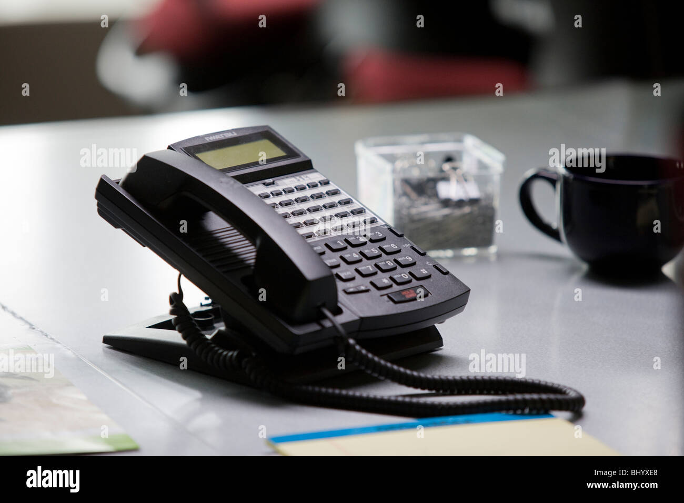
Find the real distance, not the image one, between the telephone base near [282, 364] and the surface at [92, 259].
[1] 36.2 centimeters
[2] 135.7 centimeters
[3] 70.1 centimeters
1
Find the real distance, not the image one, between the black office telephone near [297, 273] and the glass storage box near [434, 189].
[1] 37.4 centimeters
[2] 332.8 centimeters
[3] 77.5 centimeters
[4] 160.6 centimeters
1
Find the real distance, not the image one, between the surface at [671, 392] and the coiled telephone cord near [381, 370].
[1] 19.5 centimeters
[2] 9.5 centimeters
1
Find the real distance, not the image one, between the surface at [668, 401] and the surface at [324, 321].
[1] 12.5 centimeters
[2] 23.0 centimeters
2
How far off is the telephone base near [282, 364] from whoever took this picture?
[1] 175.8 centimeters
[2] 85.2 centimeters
2
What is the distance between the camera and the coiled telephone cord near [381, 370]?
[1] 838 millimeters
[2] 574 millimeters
1
